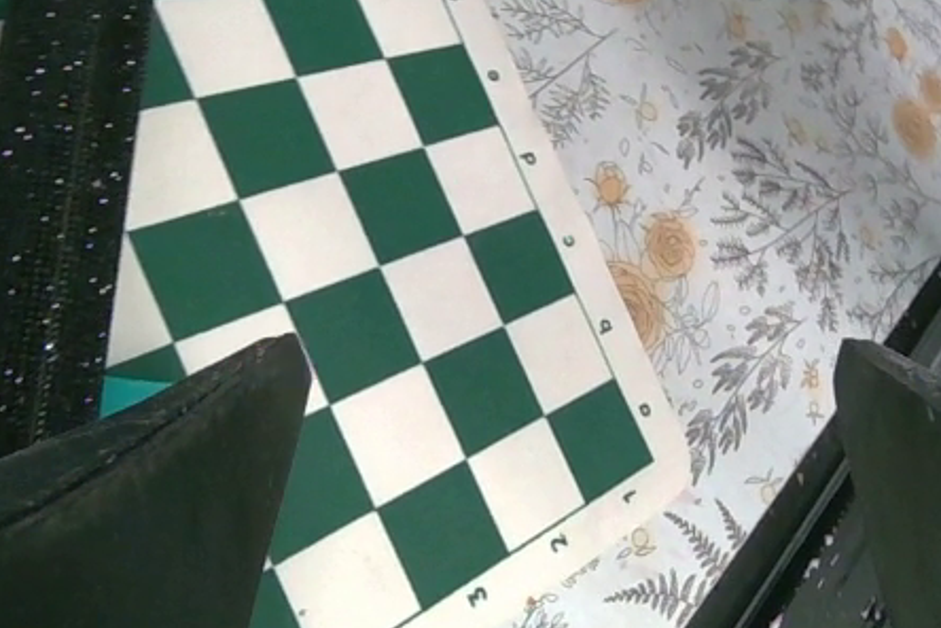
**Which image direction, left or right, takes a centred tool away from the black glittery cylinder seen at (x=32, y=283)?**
right

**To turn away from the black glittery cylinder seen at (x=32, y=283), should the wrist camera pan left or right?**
right

